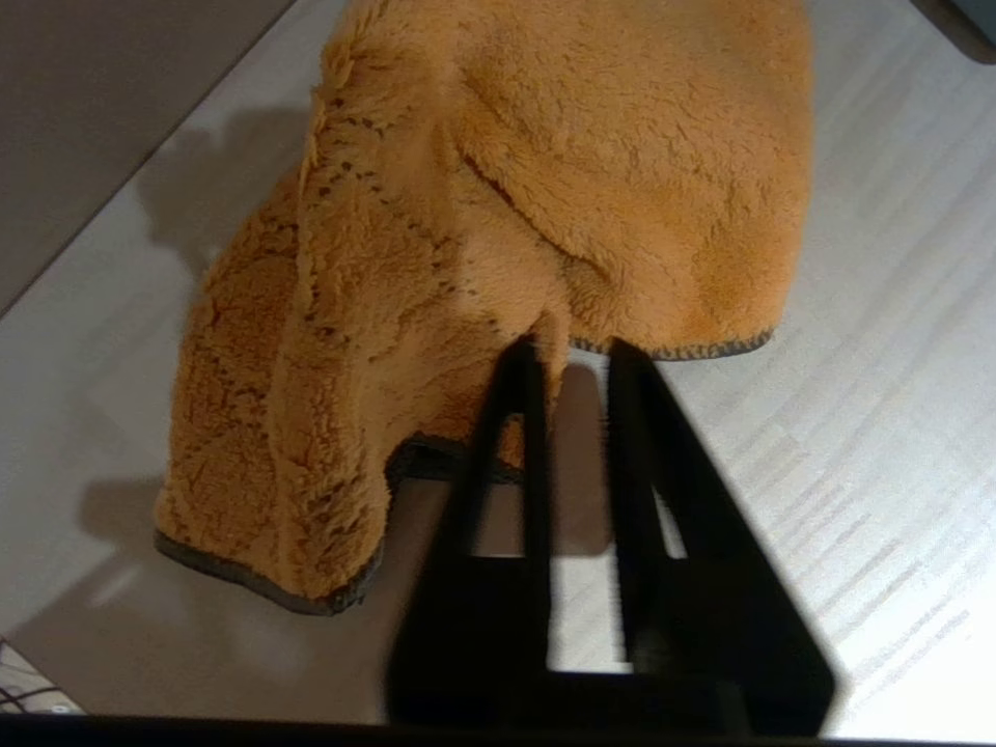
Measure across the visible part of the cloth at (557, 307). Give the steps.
Real span ~ 14.6 cm
Edge pixels: (193, 307), (782, 307)
Span in pixels = 782 - 193 = 589 px
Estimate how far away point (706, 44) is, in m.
0.142
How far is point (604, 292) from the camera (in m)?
0.168
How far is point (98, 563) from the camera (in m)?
0.189
